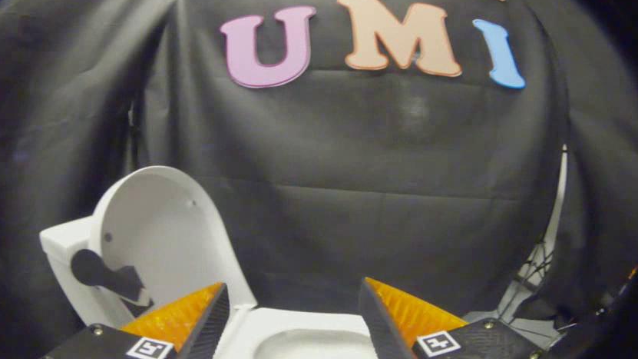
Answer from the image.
Depth-wise, of the surface at column 127, row 210 and the surface at column 371, row 85, the nearer is the surface at column 127, row 210.
Seen from the camera, the surface at column 276, row 84 lies at a depth of 701 millimeters.
From where the picture was taken, the surface at column 494, row 272 is about 670 millimeters away.
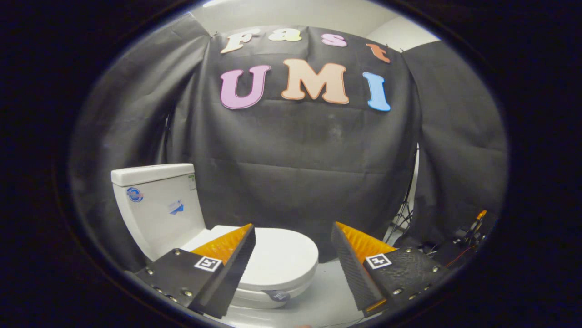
Seen from the camera, the surface at column 280, row 105 lies at a depth of 704 millimeters.
From where the picture was taken, the surface at column 414, row 223 is about 766 millimeters away.
